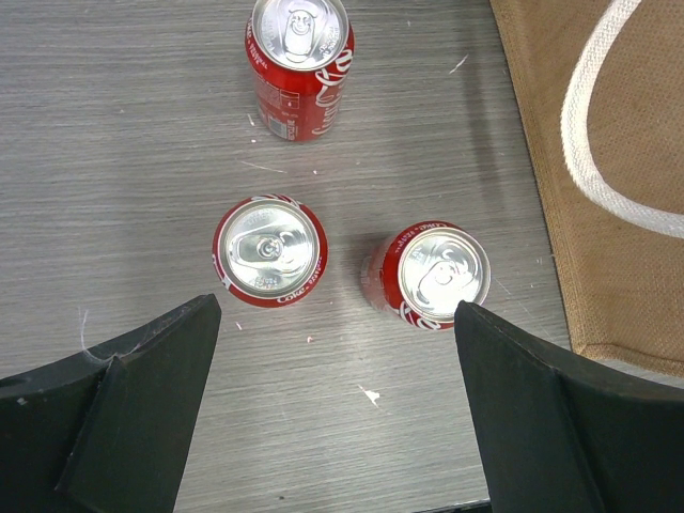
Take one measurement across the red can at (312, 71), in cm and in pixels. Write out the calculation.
Actual size ≈ 5.6 cm
Endpoints: (252, 71), (347, 71)
Size in the image = 347 − 252 = 95 px
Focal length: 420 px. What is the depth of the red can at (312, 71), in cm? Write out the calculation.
Distance from the camera = focal length × actual size / size in the image = 420 × 5.6 / 95 = 24.8 cm
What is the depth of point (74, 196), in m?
0.32
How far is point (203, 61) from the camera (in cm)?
33.8
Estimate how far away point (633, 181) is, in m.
0.28
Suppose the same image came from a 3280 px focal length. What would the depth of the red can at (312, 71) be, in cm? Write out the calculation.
Distance from the camera = focal length × actual size / size in the image = 3280 × 5.6 / 95 = 193.3 cm
